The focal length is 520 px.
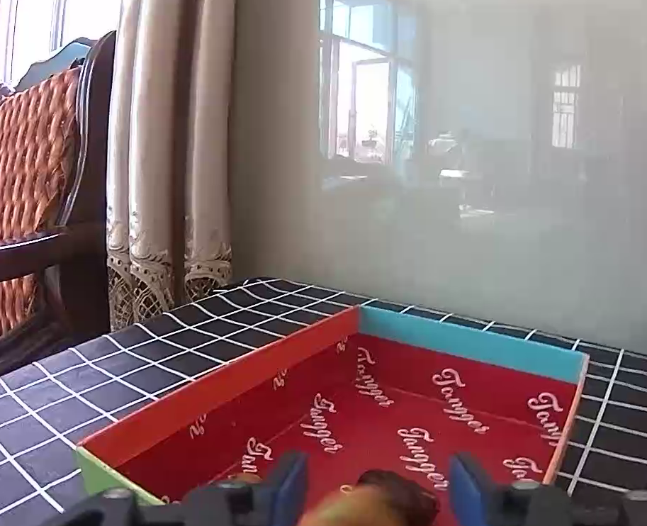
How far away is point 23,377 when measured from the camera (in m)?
0.37

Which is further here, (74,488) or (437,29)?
(437,29)

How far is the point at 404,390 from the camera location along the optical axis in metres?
0.36

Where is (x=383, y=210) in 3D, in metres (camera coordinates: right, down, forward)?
(0.068, -0.061, 0.611)

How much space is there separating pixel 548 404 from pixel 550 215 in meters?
0.26

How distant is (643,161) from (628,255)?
95 millimetres

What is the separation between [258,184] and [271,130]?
0.08 meters

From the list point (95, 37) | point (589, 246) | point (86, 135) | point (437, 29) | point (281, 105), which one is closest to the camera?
point (589, 246)

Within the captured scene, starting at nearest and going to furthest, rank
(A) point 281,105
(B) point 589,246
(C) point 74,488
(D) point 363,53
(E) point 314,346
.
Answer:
(C) point 74,488
(E) point 314,346
(B) point 589,246
(D) point 363,53
(A) point 281,105

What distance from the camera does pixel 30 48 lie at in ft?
4.31

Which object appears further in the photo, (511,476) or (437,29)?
(437,29)

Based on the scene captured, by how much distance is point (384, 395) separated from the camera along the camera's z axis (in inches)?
13.86

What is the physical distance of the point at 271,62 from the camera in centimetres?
68.4

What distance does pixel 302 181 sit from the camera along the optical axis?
2.216ft

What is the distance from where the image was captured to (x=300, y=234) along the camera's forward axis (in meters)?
0.69

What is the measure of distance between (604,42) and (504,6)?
4.52 inches

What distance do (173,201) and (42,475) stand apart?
455 mm

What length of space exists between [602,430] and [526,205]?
0.893 feet

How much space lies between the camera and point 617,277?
0.46 m

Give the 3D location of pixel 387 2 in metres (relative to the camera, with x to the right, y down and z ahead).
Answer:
(0.068, -0.315, 0.576)

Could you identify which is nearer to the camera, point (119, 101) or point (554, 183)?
point (554, 183)

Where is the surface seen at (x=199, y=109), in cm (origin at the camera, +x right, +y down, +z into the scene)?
(-15.8, -19.6, 63.7)

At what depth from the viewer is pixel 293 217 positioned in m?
0.69
